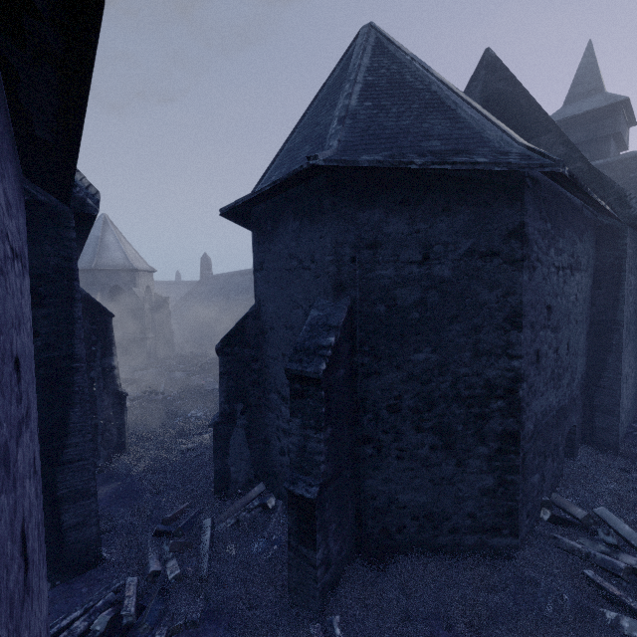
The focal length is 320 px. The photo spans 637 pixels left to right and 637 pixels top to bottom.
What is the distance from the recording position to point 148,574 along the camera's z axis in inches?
217

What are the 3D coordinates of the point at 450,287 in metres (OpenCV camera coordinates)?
(2.31, -0.55, 5.57)

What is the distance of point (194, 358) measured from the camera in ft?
83.0

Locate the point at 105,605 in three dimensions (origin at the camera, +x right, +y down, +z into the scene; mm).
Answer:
(-3579, 4814, 5340)

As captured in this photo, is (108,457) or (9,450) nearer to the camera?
(9,450)

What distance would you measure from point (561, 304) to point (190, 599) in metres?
9.27

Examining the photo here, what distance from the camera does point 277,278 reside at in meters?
7.04

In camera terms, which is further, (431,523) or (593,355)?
(593,355)

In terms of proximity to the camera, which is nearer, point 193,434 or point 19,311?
point 19,311

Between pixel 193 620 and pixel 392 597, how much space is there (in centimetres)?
319

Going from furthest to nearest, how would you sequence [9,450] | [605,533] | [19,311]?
[605,533] → [19,311] → [9,450]

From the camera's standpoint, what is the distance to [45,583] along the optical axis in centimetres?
272

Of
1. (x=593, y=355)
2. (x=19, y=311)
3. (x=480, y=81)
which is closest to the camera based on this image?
(x=19, y=311)

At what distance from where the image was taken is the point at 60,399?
5.81 m

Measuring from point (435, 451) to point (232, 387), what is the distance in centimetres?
464

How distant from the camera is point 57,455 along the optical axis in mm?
5832

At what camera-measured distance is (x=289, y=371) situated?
509cm

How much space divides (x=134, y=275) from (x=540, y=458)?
89.2ft

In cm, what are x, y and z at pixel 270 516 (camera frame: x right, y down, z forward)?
(-109, 446, 719)

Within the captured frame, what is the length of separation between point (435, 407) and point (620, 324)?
291 inches

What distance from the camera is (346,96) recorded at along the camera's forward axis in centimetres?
621

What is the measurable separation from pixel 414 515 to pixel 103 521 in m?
6.90

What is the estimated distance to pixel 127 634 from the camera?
501cm
